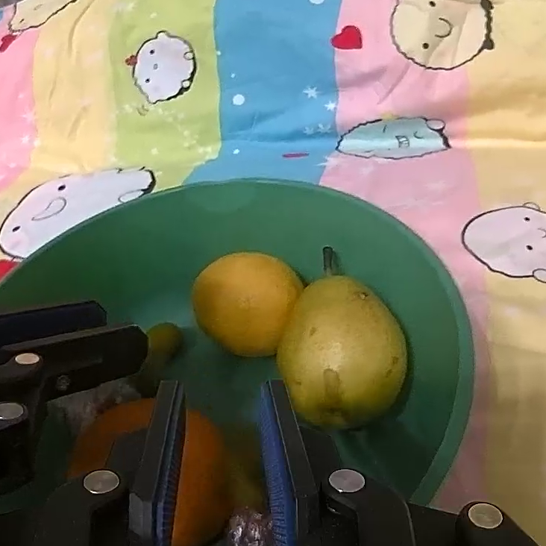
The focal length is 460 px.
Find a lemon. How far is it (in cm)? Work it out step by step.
Location: (243, 299)
Edge pixels: (222, 347), (262, 253)
Size in pixels = sqrt((262 - 222)^2 + (347 - 253)^2) = 102 px
True size: about 5.0 cm
Distance from the camera = focal length * true size / size in pixels = 460 * 5.0 / 102 = 22.5 cm
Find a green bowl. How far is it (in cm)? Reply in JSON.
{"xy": [139, 255], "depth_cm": 24.8}
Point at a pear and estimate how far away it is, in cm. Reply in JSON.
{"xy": [342, 350], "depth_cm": 16.8}
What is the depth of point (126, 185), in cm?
42.5
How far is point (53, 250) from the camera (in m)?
0.226
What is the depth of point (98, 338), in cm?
14.2
